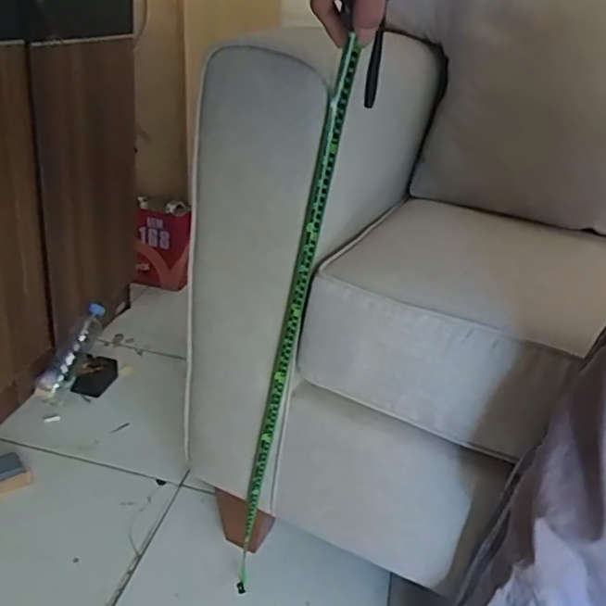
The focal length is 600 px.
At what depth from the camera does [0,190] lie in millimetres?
1053

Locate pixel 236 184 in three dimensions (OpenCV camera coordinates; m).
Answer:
(-0.074, -0.132, 0.675)

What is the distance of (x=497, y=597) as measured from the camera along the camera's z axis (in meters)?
0.641

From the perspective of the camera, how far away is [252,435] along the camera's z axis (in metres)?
0.815

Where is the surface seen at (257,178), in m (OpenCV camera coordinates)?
(-0.051, -0.138, 0.669)

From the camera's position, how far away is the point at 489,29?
0.827 m

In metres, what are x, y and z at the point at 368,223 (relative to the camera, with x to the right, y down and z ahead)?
(0.093, -0.112, 0.855)

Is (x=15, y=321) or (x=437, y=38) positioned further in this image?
(x=15, y=321)

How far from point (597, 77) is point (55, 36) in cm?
87.3

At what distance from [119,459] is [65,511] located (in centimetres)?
14.9

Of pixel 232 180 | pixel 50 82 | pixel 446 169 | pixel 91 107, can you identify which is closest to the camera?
pixel 232 180

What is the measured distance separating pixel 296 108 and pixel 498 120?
1.264 ft

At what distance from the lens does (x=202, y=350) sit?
786 millimetres

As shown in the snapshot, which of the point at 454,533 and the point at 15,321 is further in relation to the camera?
the point at 15,321

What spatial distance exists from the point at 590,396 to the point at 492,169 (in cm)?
49.7

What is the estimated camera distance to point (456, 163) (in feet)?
3.003

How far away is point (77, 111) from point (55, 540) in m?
0.825

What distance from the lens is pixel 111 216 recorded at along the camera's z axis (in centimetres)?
155.1

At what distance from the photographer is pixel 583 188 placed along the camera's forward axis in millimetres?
897

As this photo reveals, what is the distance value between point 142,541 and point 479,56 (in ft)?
2.973

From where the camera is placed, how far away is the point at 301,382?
76.2 centimetres

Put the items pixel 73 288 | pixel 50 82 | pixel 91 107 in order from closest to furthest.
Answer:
pixel 50 82, pixel 91 107, pixel 73 288

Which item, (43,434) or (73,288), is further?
(73,288)
